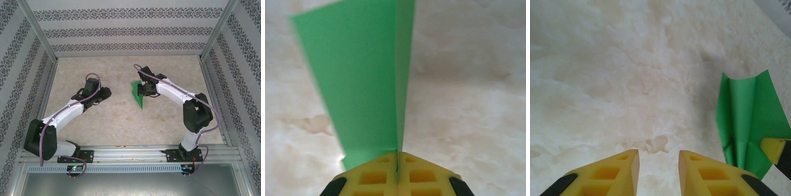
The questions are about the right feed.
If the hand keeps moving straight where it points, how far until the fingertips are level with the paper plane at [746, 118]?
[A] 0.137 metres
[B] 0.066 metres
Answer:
A
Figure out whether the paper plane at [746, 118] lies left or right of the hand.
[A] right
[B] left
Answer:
A
